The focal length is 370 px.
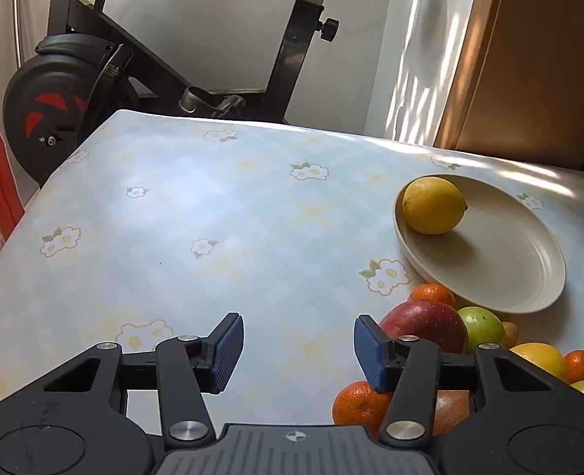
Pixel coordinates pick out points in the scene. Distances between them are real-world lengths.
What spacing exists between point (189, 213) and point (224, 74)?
854 mm

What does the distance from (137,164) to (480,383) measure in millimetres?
424

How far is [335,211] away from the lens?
14.67 inches

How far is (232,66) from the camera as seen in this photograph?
103.6 cm

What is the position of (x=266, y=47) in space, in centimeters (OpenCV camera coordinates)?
(-7.8, -56.6, 99.8)

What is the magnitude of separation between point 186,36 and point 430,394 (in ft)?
3.77

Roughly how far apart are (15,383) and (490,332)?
350 millimetres

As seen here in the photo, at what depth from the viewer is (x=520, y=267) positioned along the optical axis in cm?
32.9

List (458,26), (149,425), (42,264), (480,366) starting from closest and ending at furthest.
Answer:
(480,366) < (149,425) < (42,264) < (458,26)

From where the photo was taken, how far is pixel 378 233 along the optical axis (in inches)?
13.99

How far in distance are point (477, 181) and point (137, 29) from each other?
1040 millimetres

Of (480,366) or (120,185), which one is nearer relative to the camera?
(480,366)

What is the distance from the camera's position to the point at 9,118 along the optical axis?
30.55 inches

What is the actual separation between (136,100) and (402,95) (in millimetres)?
652

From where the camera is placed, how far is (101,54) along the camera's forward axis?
70.1cm

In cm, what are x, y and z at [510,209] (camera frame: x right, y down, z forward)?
(25.6, -3.2, 37.7)

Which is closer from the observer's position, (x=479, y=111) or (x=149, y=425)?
(x=149, y=425)

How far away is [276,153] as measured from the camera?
1.464ft

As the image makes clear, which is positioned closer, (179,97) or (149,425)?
(149,425)

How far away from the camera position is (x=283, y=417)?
0.718ft

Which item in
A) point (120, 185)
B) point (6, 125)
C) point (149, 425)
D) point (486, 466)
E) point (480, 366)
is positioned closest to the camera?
point (486, 466)

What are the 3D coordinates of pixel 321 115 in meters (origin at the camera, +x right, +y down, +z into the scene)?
(0.094, -0.400, 1.161)

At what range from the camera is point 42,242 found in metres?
0.30
